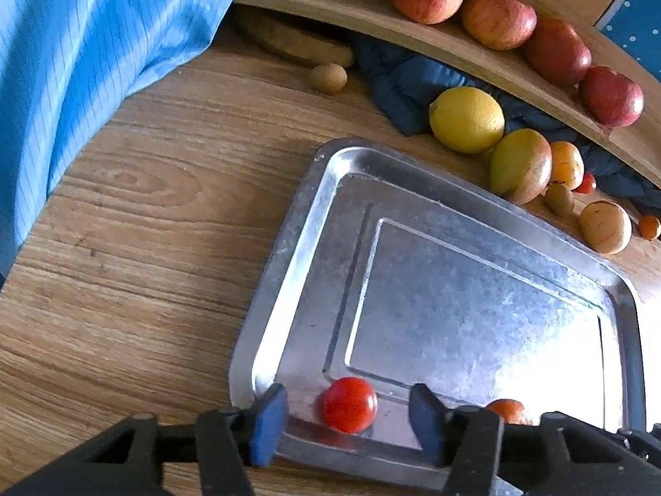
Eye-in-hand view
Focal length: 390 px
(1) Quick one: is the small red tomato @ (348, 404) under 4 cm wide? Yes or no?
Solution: Yes.
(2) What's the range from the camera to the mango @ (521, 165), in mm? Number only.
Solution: 260
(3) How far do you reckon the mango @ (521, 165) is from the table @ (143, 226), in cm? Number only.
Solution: 25.9
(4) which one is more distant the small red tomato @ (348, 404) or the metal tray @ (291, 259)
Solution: metal tray
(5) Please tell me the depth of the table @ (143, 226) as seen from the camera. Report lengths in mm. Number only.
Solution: 193
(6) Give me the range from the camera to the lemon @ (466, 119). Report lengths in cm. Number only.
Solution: 26.5
